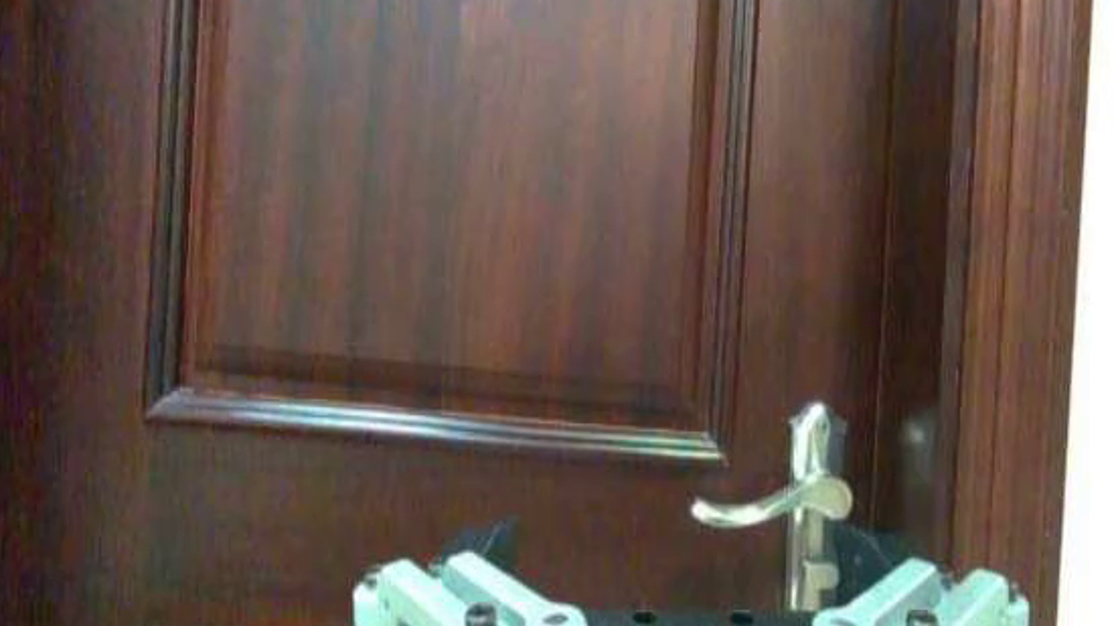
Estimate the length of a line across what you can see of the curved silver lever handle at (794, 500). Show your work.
Physical size ≈ 12.4 cm
Endpoints: (691, 510), (852, 495)
Apparent size = √((852 - 691)² + (510 - 495)²) = 162 px
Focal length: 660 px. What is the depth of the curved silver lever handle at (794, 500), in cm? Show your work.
Depth = focal length × physical size / apparent size = 660 × 12.4 / 162 = 50.5 cm
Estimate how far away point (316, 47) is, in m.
0.507
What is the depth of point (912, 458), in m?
0.461
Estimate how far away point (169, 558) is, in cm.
49.4
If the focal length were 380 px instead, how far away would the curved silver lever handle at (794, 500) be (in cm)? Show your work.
Depth = focal length × physical size / apparent size = 380 × 12.4 / 162 = 29.1 cm
